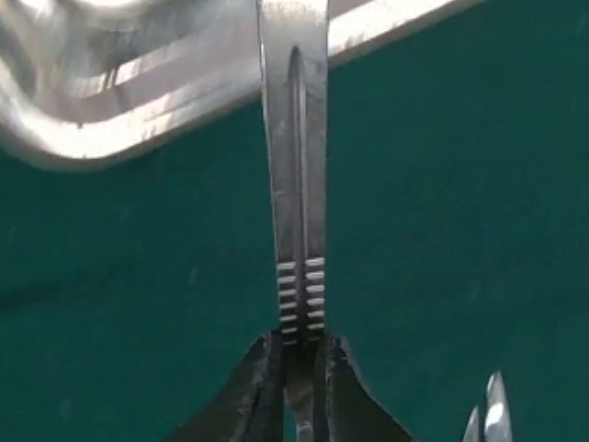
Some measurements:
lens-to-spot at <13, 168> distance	245 mm.
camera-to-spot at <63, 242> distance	254 mm.
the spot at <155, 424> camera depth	277 mm.
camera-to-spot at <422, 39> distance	236 mm.
